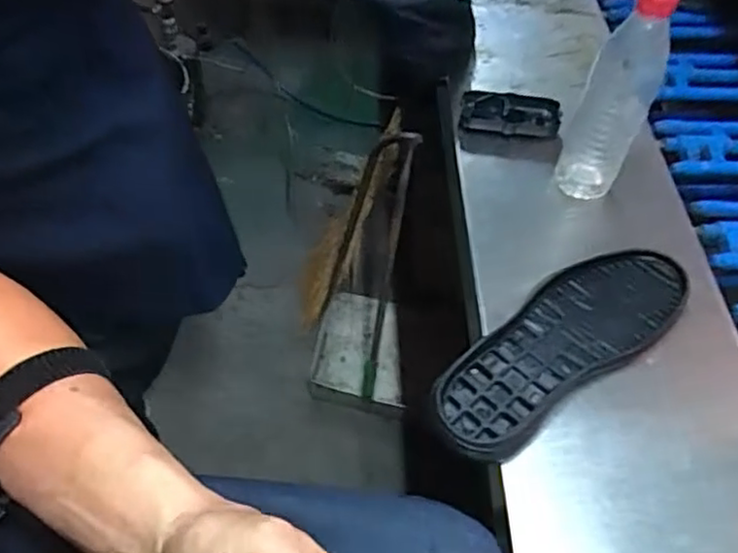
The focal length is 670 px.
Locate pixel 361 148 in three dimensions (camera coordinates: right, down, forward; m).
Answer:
(-0.021, -0.350, 1.842)

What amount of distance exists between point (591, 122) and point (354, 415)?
842 mm

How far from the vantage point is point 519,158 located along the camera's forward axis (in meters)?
0.78

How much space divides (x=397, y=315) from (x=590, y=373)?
35.73 inches

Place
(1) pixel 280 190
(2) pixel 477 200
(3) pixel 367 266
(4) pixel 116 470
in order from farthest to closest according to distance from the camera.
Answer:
(1) pixel 280 190 > (3) pixel 367 266 > (2) pixel 477 200 > (4) pixel 116 470

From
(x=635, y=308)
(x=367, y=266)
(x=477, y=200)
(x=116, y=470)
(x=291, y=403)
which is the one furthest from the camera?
(x=367, y=266)

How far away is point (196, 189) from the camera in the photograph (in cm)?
91.5

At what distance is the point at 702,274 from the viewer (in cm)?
66.9

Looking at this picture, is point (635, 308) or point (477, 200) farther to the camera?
point (477, 200)

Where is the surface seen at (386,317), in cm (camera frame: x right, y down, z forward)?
(3.8, 9.1, 148.7)

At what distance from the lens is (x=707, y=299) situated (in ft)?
2.13

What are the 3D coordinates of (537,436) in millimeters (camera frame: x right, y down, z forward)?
(135, 129, 551)

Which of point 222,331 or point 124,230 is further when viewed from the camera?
point 222,331

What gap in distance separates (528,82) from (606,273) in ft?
1.04

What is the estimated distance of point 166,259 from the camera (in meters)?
0.91

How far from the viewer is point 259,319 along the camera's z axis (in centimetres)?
149.6

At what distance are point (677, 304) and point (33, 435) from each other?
1.794ft

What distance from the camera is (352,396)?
4.414 ft

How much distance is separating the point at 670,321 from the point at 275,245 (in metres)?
1.15

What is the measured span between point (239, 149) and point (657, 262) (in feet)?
4.83

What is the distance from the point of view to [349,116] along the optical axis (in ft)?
5.87

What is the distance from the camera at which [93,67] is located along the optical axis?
75.5 cm

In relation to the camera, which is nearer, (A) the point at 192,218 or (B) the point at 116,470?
(B) the point at 116,470
